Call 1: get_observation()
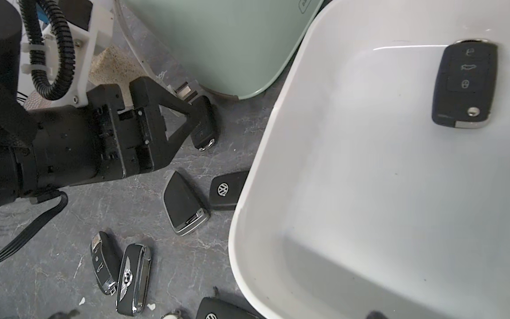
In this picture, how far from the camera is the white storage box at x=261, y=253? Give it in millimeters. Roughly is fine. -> Around 247 mm
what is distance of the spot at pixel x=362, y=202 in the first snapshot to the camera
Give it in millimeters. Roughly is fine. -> Around 247 mm
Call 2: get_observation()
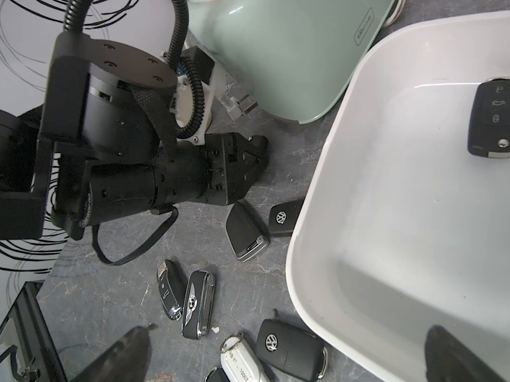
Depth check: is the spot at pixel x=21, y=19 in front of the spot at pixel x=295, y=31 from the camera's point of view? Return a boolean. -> False
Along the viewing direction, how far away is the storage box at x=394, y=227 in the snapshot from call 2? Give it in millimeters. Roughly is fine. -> Around 236 mm
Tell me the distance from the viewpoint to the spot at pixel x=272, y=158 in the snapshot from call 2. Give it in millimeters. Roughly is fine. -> Around 363 mm
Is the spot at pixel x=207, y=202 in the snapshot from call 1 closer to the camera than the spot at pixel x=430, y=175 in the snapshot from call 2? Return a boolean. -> False
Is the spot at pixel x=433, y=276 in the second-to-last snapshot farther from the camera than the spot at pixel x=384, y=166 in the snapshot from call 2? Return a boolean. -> False
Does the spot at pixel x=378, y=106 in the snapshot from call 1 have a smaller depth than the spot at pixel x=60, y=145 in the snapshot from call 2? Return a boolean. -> False
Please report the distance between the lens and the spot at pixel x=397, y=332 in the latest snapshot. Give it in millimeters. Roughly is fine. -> Around 211 mm
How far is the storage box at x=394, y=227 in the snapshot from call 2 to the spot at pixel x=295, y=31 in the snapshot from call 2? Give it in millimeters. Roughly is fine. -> Around 185 mm
